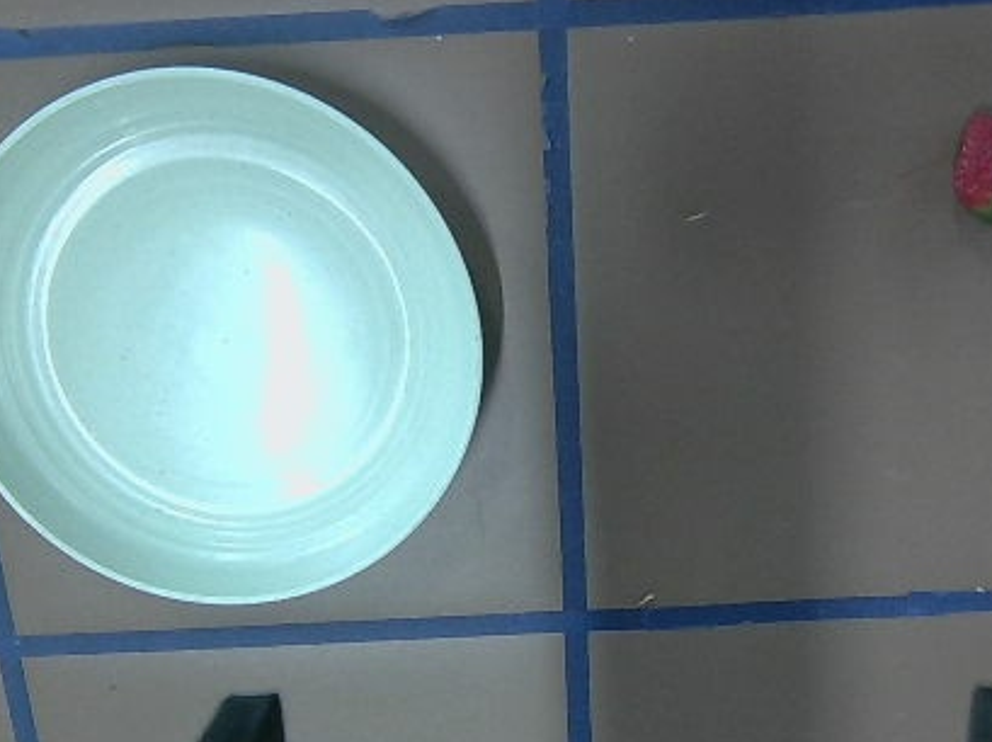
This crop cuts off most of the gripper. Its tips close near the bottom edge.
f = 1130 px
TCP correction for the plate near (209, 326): left by 144 mm, up by 24 mm
